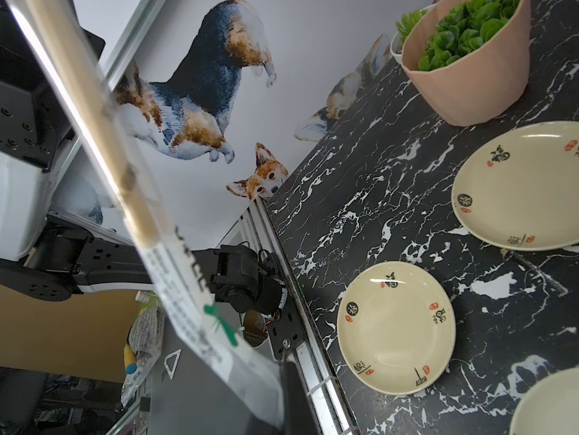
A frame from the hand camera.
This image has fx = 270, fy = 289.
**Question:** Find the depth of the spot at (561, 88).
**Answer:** 13.3in

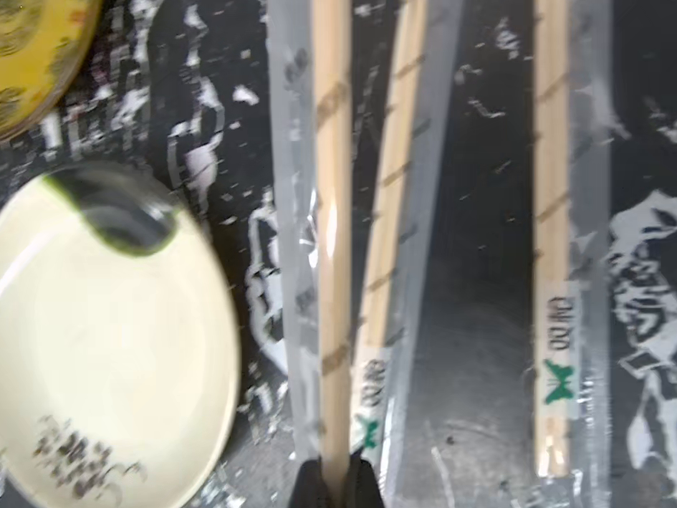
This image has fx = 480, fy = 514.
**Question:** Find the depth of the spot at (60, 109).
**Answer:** 9.2in

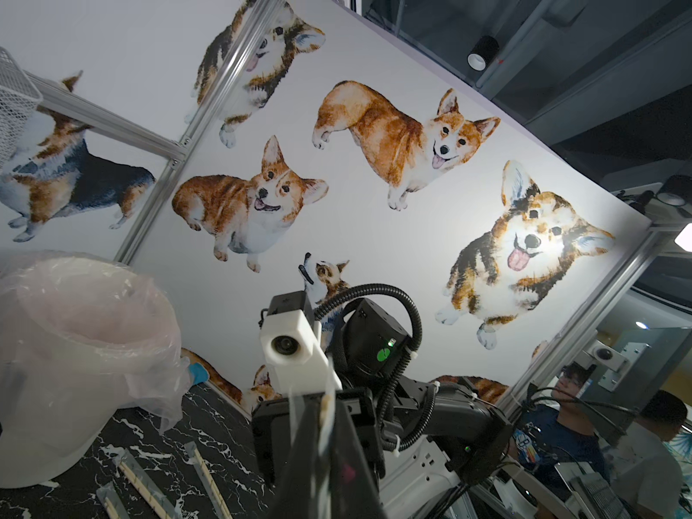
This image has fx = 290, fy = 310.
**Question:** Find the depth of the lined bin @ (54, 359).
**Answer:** 11.9in

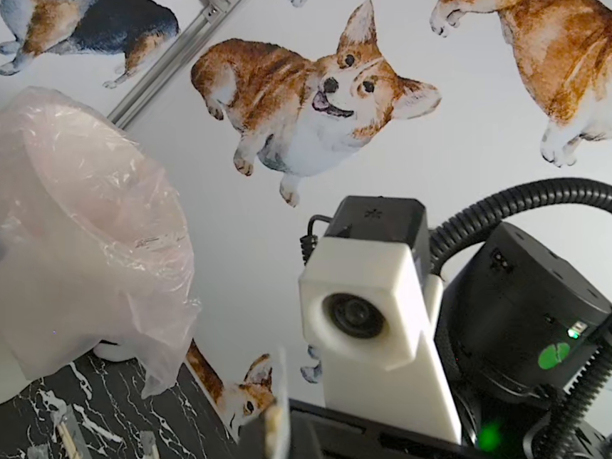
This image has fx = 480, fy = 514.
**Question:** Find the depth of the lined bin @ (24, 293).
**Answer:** 14.4in

